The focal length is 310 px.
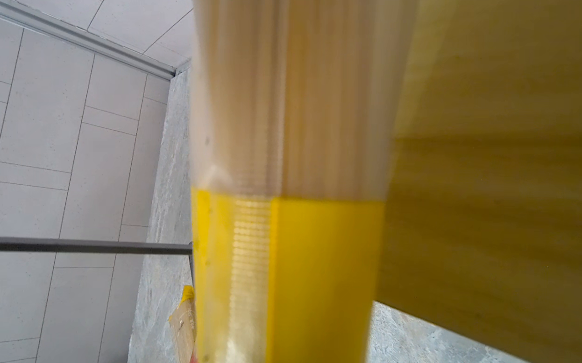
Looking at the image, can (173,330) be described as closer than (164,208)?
Yes

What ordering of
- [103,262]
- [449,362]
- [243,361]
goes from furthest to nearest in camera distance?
1. [103,262]
2. [449,362]
3. [243,361]

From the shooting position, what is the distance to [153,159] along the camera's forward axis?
81.5cm

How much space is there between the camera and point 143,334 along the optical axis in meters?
0.694

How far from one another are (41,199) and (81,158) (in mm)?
113

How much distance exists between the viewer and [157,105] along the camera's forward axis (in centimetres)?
81.6

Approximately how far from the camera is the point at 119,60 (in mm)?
748

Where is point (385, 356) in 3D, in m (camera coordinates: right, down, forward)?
(0.087, 0.152, 0.304)

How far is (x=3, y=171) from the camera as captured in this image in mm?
621

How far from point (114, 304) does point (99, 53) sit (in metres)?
0.569

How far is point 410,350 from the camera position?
288 mm

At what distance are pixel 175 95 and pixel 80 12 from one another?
24.3 centimetres

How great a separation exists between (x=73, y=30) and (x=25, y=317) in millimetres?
589

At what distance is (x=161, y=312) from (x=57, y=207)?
32.4 cm

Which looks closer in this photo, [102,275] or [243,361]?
[243,361]

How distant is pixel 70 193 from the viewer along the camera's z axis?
0.699 metres

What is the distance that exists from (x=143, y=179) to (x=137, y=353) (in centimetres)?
37.7

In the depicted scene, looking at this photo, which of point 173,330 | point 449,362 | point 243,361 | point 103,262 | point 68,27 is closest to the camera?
point 243,361

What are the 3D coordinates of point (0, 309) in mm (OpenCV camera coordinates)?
(-594, 242, 629)

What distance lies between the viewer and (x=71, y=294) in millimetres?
711

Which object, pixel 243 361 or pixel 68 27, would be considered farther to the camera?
pixel 68 27

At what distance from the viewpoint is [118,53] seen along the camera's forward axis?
0.739 m

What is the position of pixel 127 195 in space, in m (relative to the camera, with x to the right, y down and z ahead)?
(-0.414, 0.031, 0.778)
